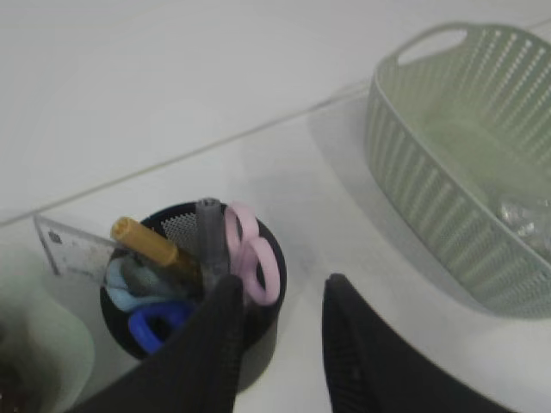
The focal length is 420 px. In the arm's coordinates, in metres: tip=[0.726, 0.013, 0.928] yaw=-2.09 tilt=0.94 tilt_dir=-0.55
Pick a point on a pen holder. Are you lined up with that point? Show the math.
Pen holder: at (258, 330)
Where the gripper would land if lowered straight down: (267, 392)
Error right in the image ≈ -0.007 m
Error up in the image ≈ 0.011 m
Image right, in the arm's axes = (cos(yaw), sin(yaw)) = (cos(-2.09), sin(-2.09)) = (-0.496, -0.868)
Image up, in the arm's axes = (-sin(yaw), cos(yaw)) = (0.868, -0.496)
Move = error right × image right + error up × image up = -0.007 × (-0.496, -0.868) + 0.011 × (0.868, -0.496) = (0.013, 0.001) m
Target = tip + move = (0.726, 0.013) + (0.013, 0.001) = (0.739, 0.014) m
Distance to move = √(0.013² + 0.001²) = 0.013 m
Lined up (within 0.02 m)? 0.013 < 0.02, so yes
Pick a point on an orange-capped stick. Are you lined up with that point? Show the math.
Orange-capped stick: at (146, 246)
Where the gripper would land if lowered straight down: (267, 392)
Error right in the image ≈ -0.059 m
Error up in the image ≈ 0.046 m
Image right, in the arm's axes = (cos(yaw), sin(yaw)) = (cos(-2.09), sin(-2.09)) = (-0.496, -0.868)
Image up, in the arm's axes = (-sin(yaw), cos(yaw)) = (0.868, -0.496)
Move = error right × image right + error up × image up = -0.059 × (-0.496, -0.868) + 0.046 × (0.868, -0.496) = (0.069, 0.028) m
Target = tip + move = (0.726, 0.013) + (0.069, 0.028) = (0.795, 0.041) m
Distance to move = √(0.069² + 0.028²) = 0.074 m
Lined up (within 0.02 m)? 0.074 ≥ 0.02, so no
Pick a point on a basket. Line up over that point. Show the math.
Basket: at (430, 172)
Where the gripper would land if lowered straight down: (267, 392)
Error right in the image ≈ 0.095 m
Error up in the image ≈ 0.114 m
Image right, in the arm's axes = (cos(yaw), sin(yaw)) = (cos(-2.09), sin(-2.09)) = (-0.496, -0.868)
Image up, in the arm's axes = (-sin(yaw), cos(yaw)) = (0.868, -0.496)
Move = error right × image right + error up × image up = 0.095 × (-0.496, -0.868) + 0.114 × (0.868, -0.496) = (0.052, -0.139) m
Target = tip + move = (0.726, 0.013) + (0.052, -0.139) = (0.778, -0.126) m
Distance to move = √(0.052² + (-0.139)²) = 0.148 m
Lined up already (within 0.02 m)? 0.148 ≥ 0.02, so no
